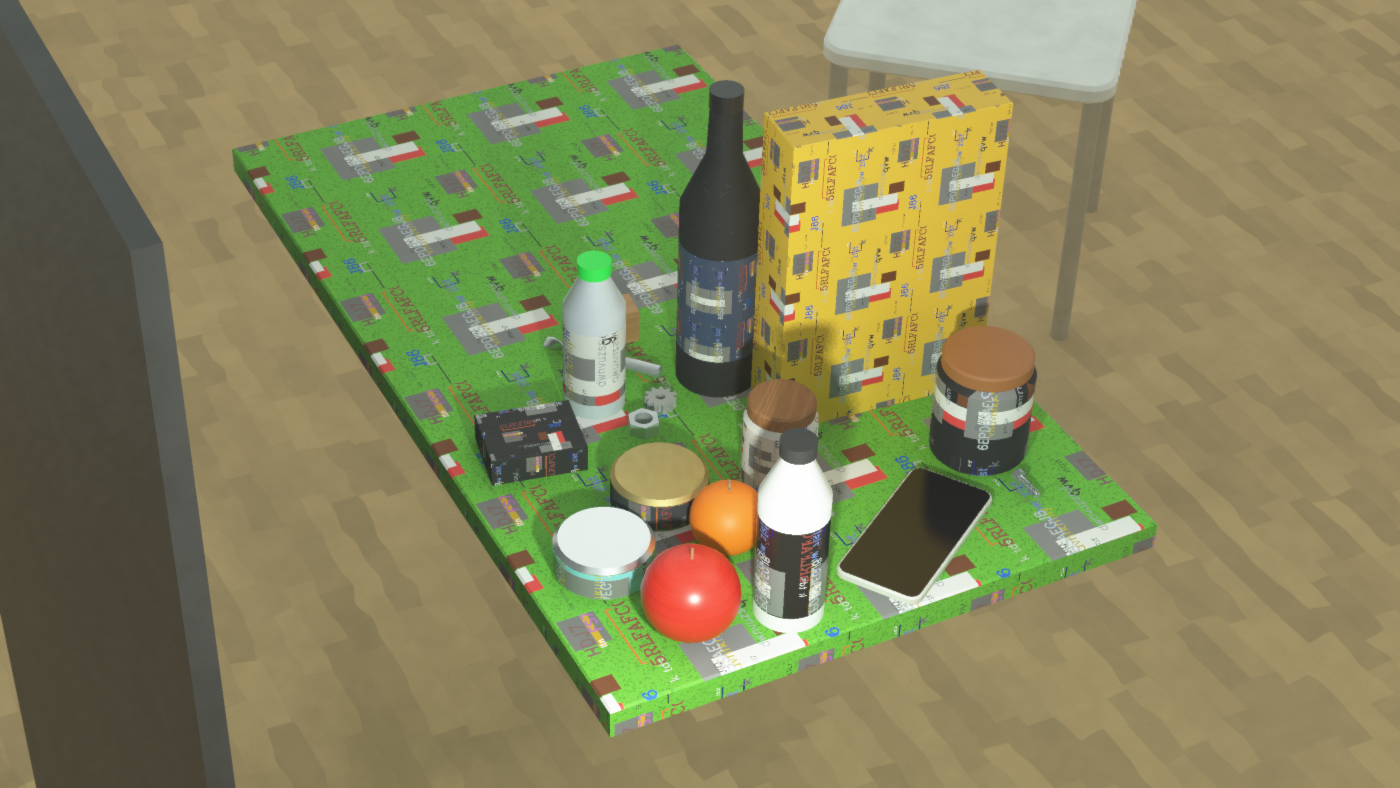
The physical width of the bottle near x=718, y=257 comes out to 0.2 ft.
